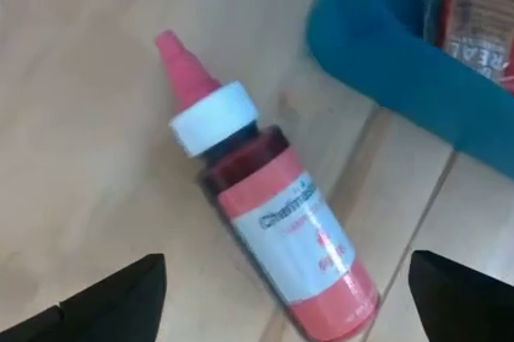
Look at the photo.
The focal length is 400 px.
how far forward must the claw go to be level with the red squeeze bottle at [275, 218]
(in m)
0.022 metres
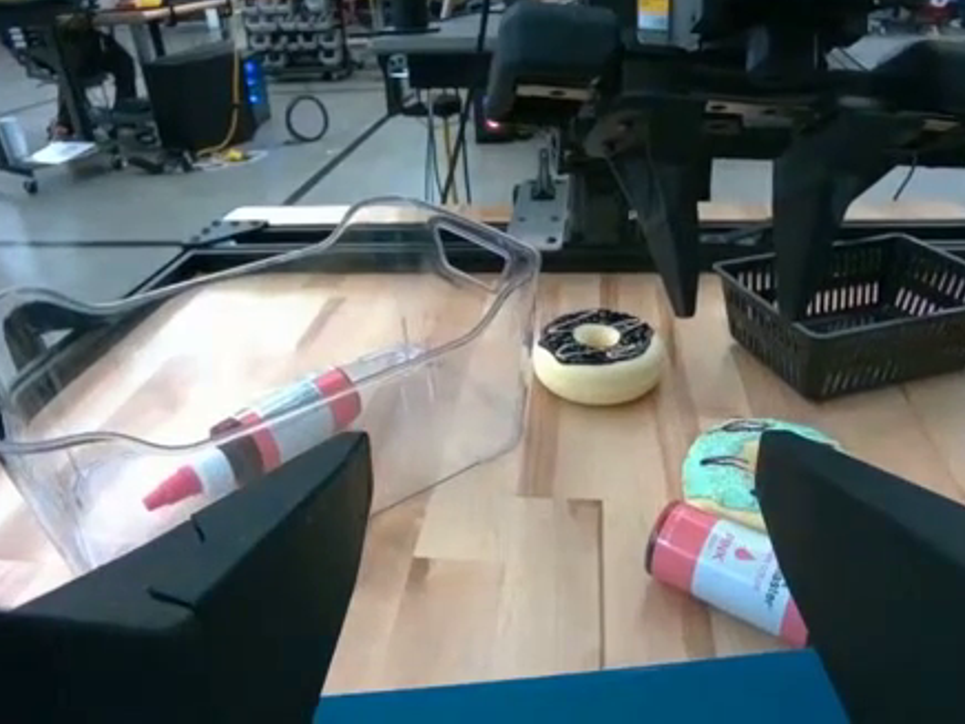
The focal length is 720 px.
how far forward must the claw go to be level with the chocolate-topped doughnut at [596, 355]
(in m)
0.305 metres
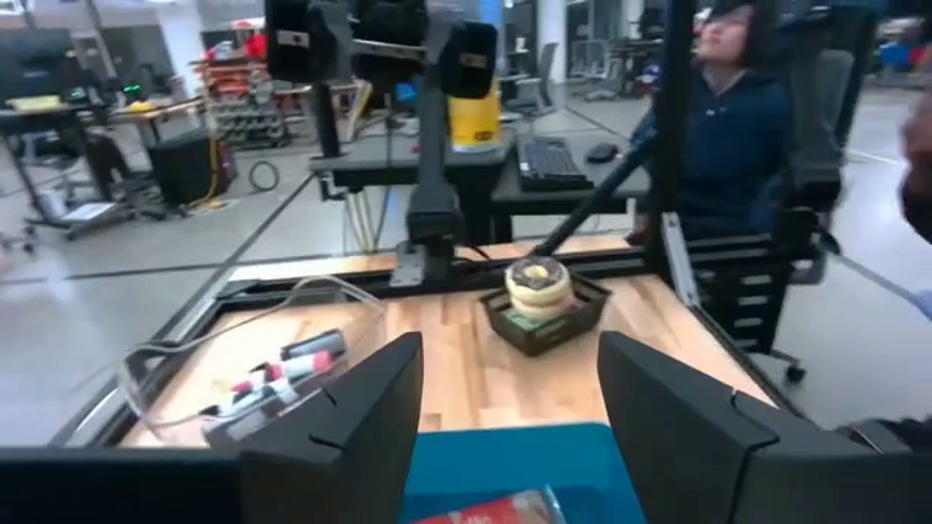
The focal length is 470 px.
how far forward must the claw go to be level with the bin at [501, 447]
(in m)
0.241 metres
